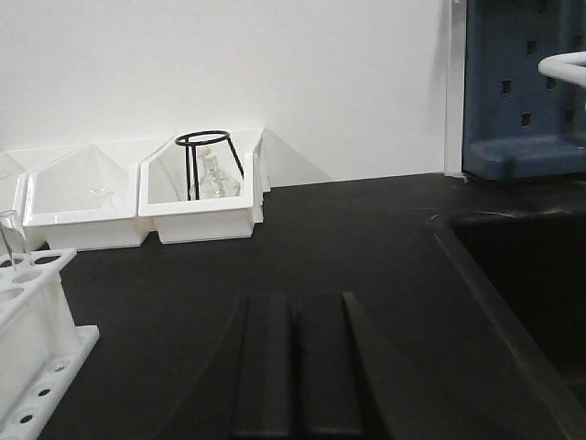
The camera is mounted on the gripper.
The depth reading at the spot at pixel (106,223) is 62.6 centimeters.
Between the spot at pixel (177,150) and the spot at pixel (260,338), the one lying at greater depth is the spot at pixel (177,150).
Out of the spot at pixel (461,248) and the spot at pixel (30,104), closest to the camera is the spot at pixel (461,248).
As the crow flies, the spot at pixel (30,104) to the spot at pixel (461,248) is 73.5 centimeters.
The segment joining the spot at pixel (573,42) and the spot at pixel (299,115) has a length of 43.9 centimeters.
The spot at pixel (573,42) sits 70.7 centimeters from the camera.
